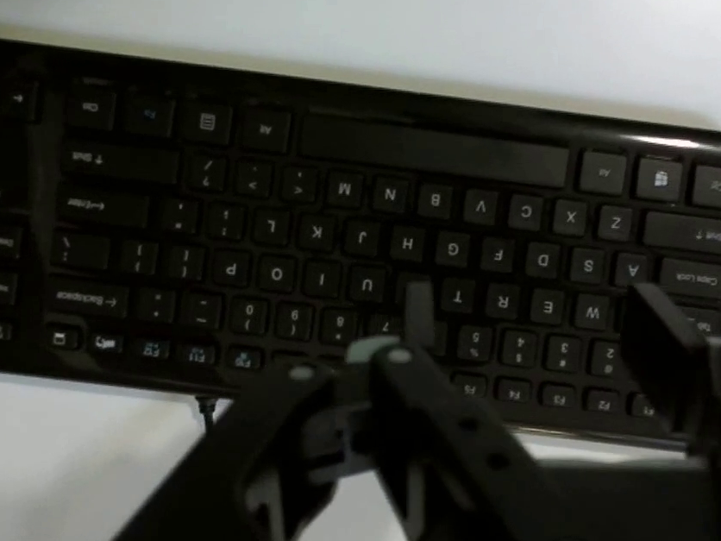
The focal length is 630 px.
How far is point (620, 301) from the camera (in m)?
0.262
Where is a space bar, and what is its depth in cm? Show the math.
Location: (339, 139)
Opposite edges: (302, 134), (566, 169)
Size in the image = sqrt((566 - 302)^2 + (169 - 134)^2) = 266 px
Real size ≈ 10.9 cm
Distance from the camera = focal length * real size / size in the image = 630 * 10.9 / 266 = 25.8 cm
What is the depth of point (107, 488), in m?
0.280
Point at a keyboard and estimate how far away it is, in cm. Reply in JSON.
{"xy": [147, 223], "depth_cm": 26.1}
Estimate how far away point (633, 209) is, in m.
0.263
